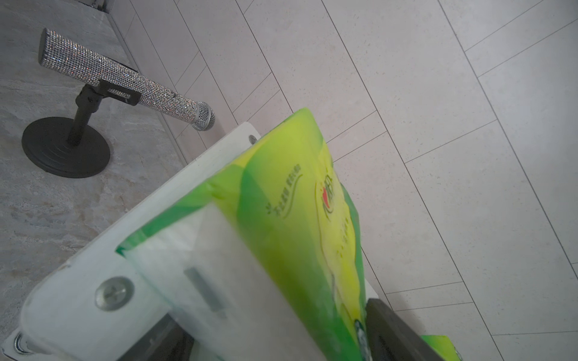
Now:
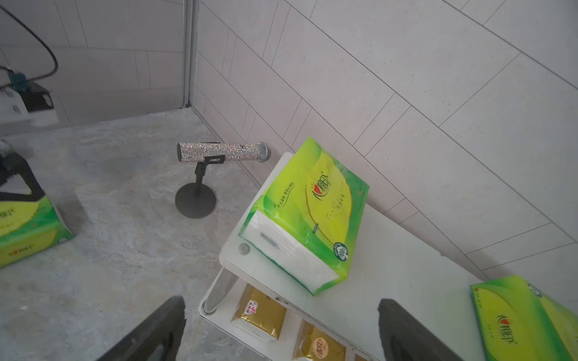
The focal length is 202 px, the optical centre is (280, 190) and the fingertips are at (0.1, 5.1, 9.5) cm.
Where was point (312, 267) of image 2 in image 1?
out of view
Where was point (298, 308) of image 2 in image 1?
out of view
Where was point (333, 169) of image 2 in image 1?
[333, 172]
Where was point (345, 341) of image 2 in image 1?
out of view
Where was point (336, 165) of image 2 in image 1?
[333, 168]
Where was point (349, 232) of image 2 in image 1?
[362, 294]
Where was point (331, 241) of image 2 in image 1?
[351, 317]
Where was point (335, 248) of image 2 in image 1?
[356, 334]
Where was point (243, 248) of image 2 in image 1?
[112, 293]
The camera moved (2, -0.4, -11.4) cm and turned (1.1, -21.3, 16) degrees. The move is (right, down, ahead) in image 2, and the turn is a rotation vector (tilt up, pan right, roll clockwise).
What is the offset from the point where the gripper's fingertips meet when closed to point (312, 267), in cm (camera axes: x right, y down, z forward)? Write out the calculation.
Match in image 1: out of view, so can't triangulate
Estimated depth ~ 18.3 cm
Right of the camera ~ 2.9 cm
Down from the camera ~ 6.5 cm
Offset = (right, down, depth) - fingertips = (2.9, 6.5, 18.3) - (0.1, 5.1, 9.5) = (2.8, 1.4, 8.8) cm
Would the fingertips close on that exact spot? no
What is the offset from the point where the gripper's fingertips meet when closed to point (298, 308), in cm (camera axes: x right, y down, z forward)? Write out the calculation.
Match in image 1: out of view, so can't triangulate
Estimated depth ~ 19.9 cm
Right of the camera ~ 1.8 cm
Down from the camera ~ 10.8 cm
Offset = (right, down, depth) - fingertips = (1.8, 10.8, 19.9) - (0.1, 5.1, 9.5) = (1.7, 5.7, 10.4) cm
Would the fingertips close on that exact spot? no
